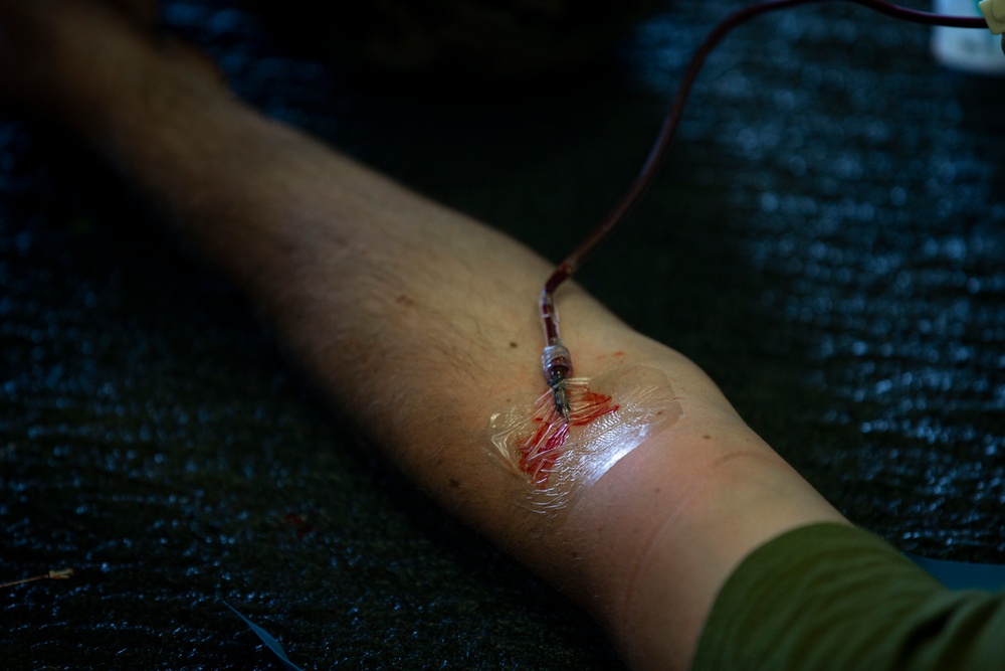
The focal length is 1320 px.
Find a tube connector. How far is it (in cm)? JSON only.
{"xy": [558, 374], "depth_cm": 49.1}
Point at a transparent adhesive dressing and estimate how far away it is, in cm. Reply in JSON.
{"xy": [583, 434], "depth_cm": 47.1}
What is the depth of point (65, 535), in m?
0.547
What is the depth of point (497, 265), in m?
0.564
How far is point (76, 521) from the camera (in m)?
0.551
